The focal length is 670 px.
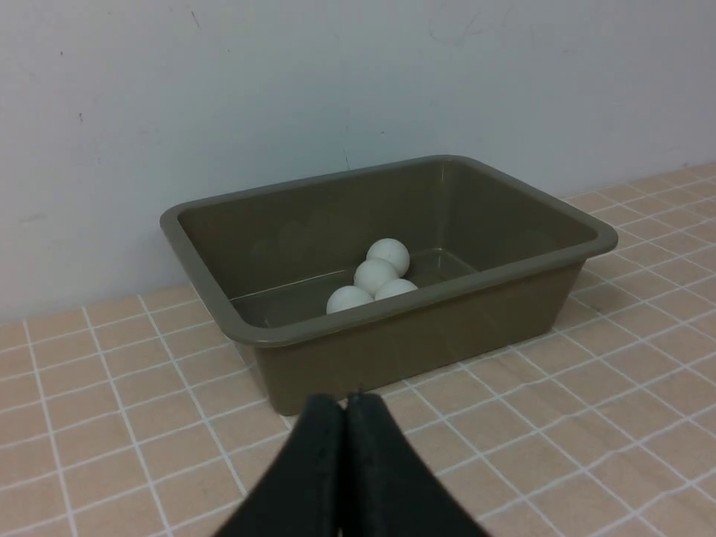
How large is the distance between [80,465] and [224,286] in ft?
0.680

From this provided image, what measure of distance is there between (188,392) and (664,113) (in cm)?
65.9

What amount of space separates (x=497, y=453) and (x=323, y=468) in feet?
1.205

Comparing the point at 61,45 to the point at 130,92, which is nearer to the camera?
the point at 61,45

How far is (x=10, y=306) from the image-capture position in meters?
0.570

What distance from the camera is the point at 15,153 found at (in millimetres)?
518

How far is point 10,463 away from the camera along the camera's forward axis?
0.422 m

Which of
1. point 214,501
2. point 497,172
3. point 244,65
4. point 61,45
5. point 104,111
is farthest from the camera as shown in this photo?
point 497,172

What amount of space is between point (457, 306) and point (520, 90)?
0.346m

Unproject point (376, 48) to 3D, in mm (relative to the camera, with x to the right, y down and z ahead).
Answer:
(16, -201, 618)

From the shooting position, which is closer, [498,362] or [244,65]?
[498,362]

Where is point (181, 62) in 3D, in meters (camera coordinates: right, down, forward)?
(-0.143, -0.168, 0.546)

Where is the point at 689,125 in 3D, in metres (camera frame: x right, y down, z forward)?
(0.409, -0.177, 0.857)

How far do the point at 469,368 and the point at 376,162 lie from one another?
252mm

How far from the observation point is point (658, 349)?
1.754 ft

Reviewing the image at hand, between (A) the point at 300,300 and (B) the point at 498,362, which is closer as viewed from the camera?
(B) the point at 498,362

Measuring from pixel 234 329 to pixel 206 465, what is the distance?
95mm

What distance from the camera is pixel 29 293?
0.573 meters

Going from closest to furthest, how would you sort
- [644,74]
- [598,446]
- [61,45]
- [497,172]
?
1. [598,446]
2. [61,45]
3. [497,172]
4. [644,74]

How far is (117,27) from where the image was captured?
20.17 inches

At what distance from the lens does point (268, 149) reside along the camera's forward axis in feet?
2.016

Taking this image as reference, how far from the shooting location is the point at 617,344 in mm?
541

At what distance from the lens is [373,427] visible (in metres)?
0.099
